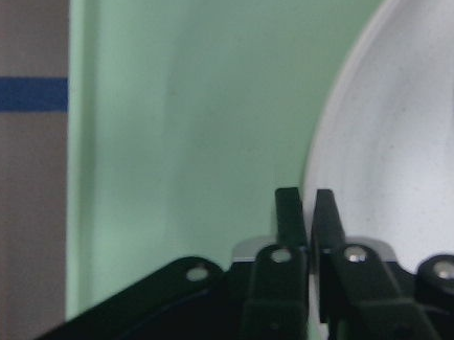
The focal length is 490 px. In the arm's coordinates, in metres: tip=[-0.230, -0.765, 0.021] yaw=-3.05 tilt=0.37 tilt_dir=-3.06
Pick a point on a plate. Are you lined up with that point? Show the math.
Plate: pixel (402, 150)
Where the gripper would land: (293, 210)
Error right in the image ≈ 0.034 m
Error up in the image ≈ 0.021 m
Image right, in the arm's axes = (cos(yaw), sin(yaw)) = (cos(-3.05), sin(-3.05)) = (-0.996, -0.091)
Image up, in the arm's axes = (-sin(yaw), cos(yaw)) = (0.091, -0.996)
Move = error right * image right + error up * image up = 0.034 * (-0.996, -0.091) + 0.021 * (0.091, -0.996) = (-0.032, -0.024) m
Goal = tip + move = (-0.230, -0.765) + (-0.032, -0.024) = (-0.262, -0.789) m
Distance to move = sqrt((-0.032)^2 + (-0.024)^2) = 0.040 m
Lined up (within 0.02 m)? 0.040 >= 0.02, so no
